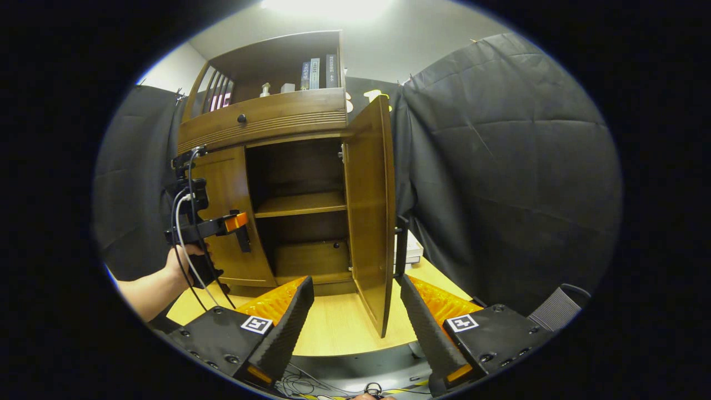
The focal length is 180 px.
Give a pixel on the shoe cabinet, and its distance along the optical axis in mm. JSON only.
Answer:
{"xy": [266, 119], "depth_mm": 376}

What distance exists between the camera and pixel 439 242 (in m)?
1.147

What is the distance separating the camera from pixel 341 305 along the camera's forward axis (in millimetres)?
540

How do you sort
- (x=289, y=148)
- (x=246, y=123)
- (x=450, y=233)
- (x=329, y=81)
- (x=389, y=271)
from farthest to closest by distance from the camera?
(x=450, y=233) > (x=289, y=148) > (x=329, y=81) > (x=246, y=123) > (x=389, y=271)

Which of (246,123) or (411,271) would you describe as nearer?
(246,123)

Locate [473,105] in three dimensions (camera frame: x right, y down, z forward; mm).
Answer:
(673, -644, 707)

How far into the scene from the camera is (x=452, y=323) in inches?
2.37

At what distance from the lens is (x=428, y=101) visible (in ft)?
3.352

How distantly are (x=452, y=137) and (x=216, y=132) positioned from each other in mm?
1190

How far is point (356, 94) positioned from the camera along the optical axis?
1221mm

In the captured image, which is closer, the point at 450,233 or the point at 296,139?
the point at 296,139

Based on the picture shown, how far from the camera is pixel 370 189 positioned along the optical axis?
0.265 metres

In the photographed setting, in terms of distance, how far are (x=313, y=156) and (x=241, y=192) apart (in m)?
0.422

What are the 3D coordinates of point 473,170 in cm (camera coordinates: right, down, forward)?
(67.4, -22.3, 85.2)

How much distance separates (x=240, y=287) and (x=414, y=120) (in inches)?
63.69

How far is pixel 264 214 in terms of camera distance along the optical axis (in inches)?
17.96

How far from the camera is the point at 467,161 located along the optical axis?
0.879 metres

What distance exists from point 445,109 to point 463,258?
1.123 metres
